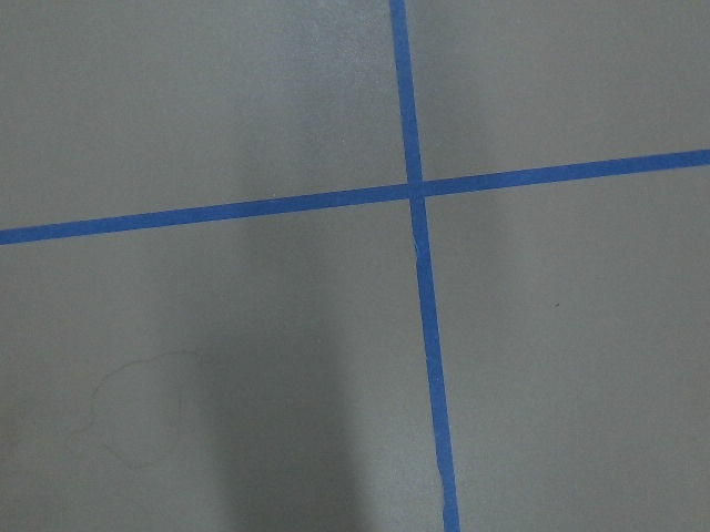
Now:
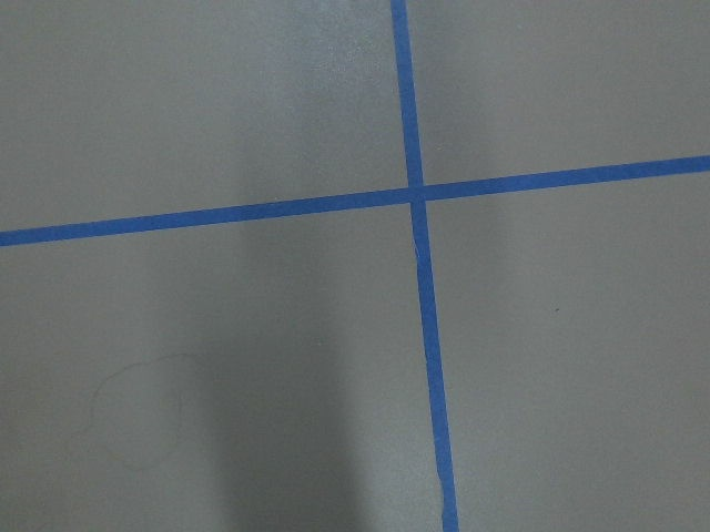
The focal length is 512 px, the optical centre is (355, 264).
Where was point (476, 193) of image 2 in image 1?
[475, 188]
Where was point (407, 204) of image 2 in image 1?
[406, 200]
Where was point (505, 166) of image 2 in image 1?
[504, 162]
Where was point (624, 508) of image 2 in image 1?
[625, 503]
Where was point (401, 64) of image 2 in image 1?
[399, 60]
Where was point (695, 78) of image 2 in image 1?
[694, 71]
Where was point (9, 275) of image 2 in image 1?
[8, 273]
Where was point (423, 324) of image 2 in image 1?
[423, 320]
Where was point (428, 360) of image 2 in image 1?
[428, 356]
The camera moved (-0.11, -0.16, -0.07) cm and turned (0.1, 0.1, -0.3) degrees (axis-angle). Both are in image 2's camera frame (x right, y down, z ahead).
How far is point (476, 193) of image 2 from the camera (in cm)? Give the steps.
Same point in image 1: (475, 188)
Lens distortion: small
With the camera's turn undone = (475, 188) rotated by (-0.1, -0.1, 0.3) degrees = (474, 190)
Shift in y = 190 - 193 = -3 px, too small to triangulate
Depth by eye: about 33.1 cm
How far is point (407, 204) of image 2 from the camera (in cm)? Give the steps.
Same point in image 1: (406, 200)
Lens distortion: small
With the camera's turn undone = (406, 200) rotated by (-0.1, -0.1, 0.3) degrees = (405, 201)
Shift in y = 201 - 204 = -3 px, too small to triangulate
Depth by eye: about 33.3 cm
